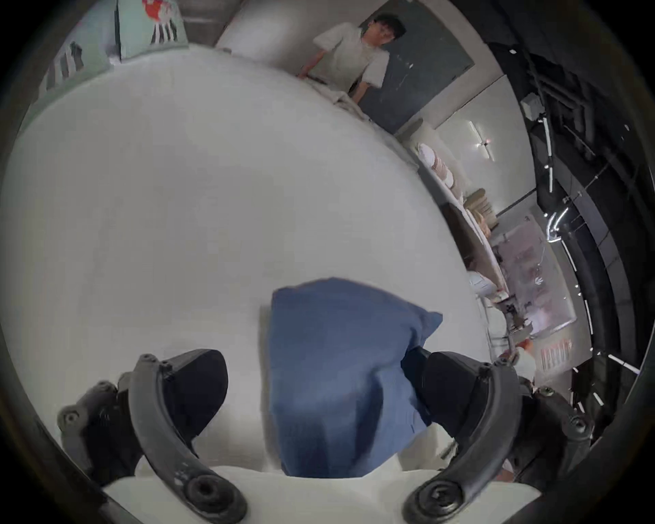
[INFO] the spot at (232,259)/the spot at (250,141) farther from lens: the spot at (250,141)
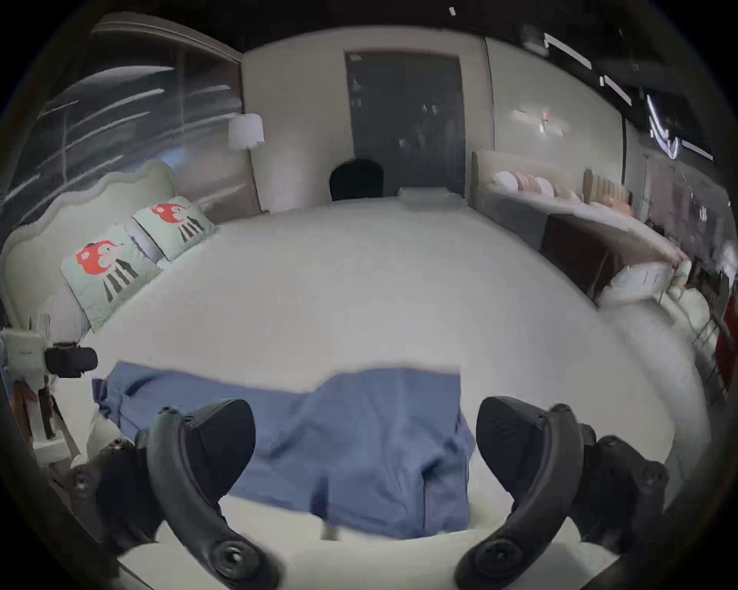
[INFO] the T-shirt at (360,438)/the spot at (507,209) farther from lens: the spot at (507,209)
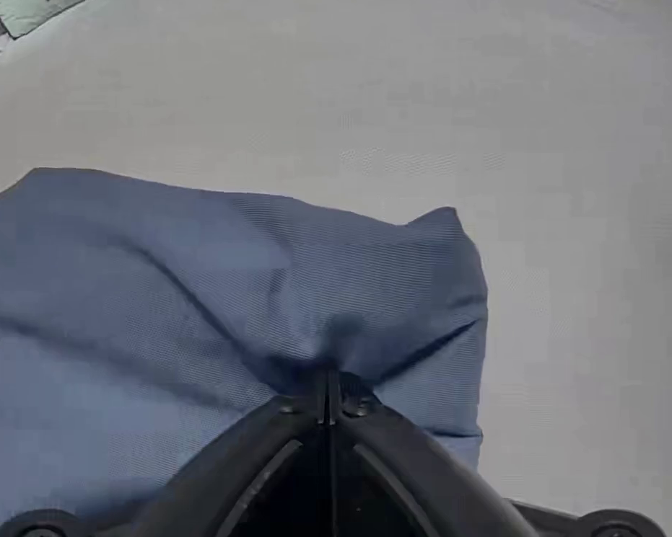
[INFO] the spot at (600,6)/the spot at (563,305) farther from lens: the spot at (600,6)
